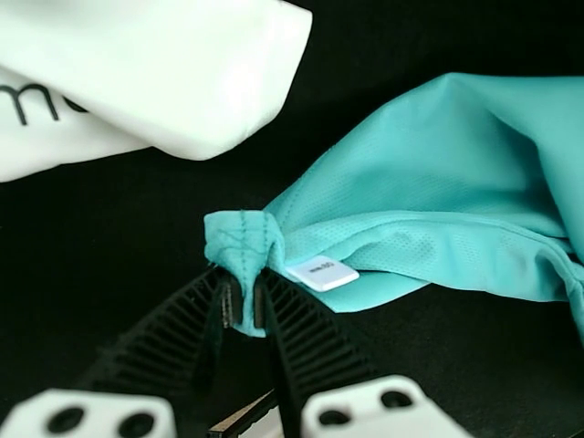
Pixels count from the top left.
For the spot at x=241, y=88 versus the spot at x=73, y=235, closer to the camera is the spot at x=241, y=88.
Of the pair the white cloth seen at x=155, y=73 and the spot at x=93, y=226, the one farther out is the spot at x=93, y=226.
Straight-line distance, the teal shirt seen at x=429, y=173 to the white cloth seen at x=155, y=73: 10.6 cm.
